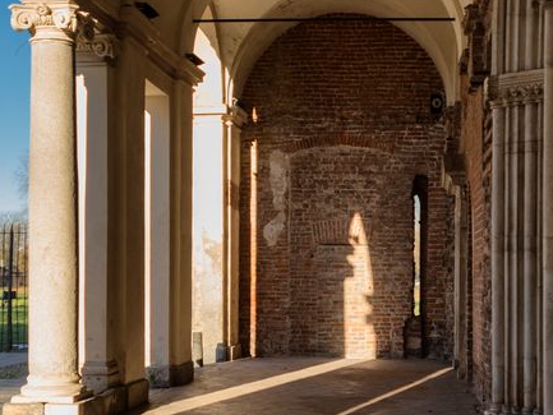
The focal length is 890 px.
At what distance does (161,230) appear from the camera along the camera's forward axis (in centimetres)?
1117

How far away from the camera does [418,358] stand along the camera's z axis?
15479mm

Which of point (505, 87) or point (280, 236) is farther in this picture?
point (280, 236)

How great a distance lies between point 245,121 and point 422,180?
3.31 meters

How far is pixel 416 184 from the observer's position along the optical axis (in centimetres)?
1584

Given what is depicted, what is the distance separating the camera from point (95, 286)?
8.58 metres

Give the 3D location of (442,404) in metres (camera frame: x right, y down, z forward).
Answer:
(1.79, 2.12, 9.63)

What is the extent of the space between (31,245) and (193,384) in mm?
4214

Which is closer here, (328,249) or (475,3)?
(475,3)

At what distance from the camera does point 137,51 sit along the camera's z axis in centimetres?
950

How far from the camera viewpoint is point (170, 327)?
1113 centimetres

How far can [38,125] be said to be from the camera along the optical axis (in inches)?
305

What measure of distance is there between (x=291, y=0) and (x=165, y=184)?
510 centimetres

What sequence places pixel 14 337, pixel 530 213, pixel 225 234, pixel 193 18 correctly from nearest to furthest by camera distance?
pixel 530 213, pixel 193 18, pixel 225 234, pixel 14 337

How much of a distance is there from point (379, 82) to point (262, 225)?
3320mm

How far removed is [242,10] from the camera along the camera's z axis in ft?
48.3

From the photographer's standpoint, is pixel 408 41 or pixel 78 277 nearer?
pixel 78 277

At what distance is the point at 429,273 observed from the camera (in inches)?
616

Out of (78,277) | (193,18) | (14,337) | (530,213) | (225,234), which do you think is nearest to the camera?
(530,213)

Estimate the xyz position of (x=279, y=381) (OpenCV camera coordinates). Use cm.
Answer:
(3, 232, 1194)

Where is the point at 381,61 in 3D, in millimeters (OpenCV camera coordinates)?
(1880, -2615, 16041)

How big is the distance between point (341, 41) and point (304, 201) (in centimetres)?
295

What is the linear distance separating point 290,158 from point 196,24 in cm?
477
